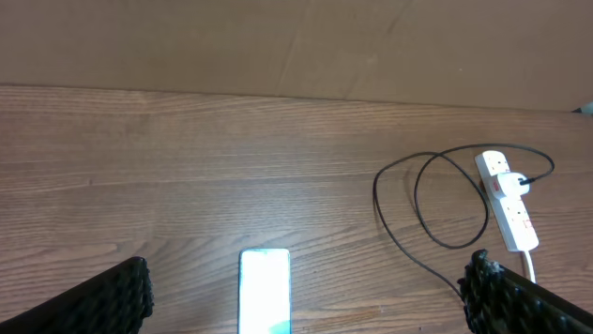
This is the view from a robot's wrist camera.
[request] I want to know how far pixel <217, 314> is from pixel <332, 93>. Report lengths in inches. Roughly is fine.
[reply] 17 inches
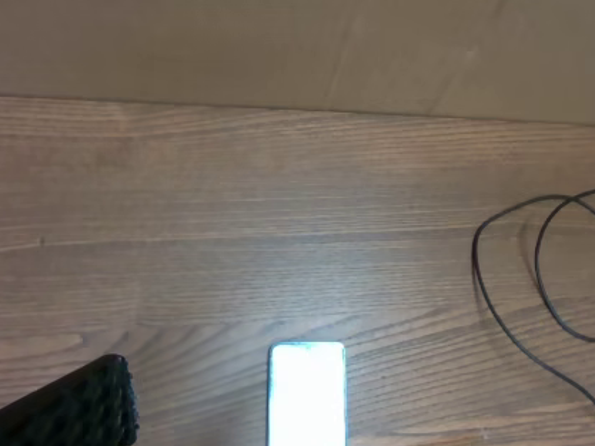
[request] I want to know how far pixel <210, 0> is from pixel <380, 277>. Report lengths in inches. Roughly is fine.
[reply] 13 inches
